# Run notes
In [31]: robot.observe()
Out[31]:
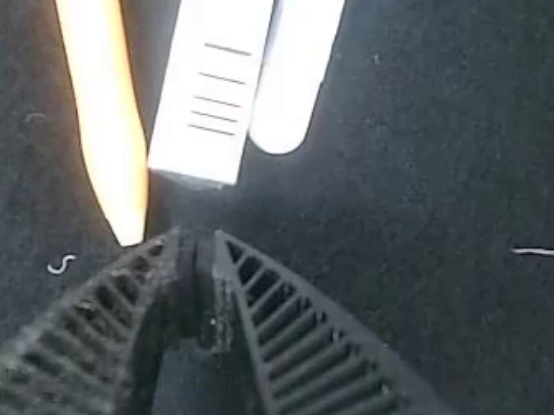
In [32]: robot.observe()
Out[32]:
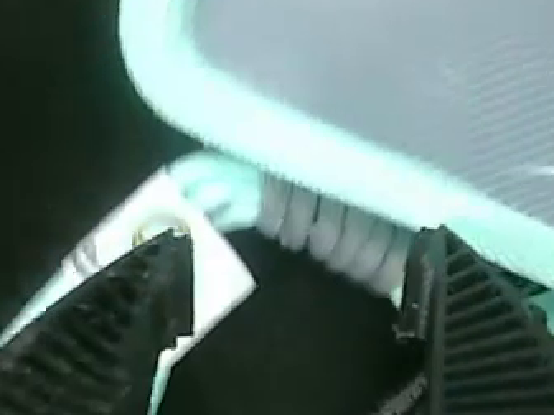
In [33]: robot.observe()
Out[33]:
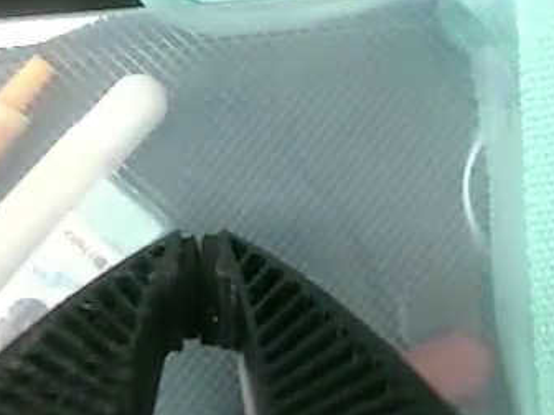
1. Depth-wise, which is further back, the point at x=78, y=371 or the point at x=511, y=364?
The point at x=511, y=364.
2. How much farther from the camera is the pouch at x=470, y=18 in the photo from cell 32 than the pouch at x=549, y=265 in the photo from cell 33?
2.1 cm.
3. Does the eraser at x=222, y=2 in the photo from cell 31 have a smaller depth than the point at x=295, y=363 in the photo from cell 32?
Yes.
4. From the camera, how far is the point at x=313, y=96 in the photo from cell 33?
Approx. 14.5 cm.
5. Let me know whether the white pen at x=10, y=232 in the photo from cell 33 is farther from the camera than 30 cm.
No.
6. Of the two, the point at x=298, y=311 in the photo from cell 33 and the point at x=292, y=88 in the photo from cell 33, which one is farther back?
The point at x=292, y=88 in the photo from cell 33.
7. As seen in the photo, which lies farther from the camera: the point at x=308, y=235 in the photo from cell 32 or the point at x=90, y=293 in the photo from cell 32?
The point at x=308, y=235 in the photo from cell 32.
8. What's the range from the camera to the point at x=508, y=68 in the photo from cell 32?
Approx. 16.0 cm.
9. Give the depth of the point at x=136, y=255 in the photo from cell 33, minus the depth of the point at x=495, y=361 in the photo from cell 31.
-2.3 cm.
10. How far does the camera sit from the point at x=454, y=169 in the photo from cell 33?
Approx. 14.5 cm.
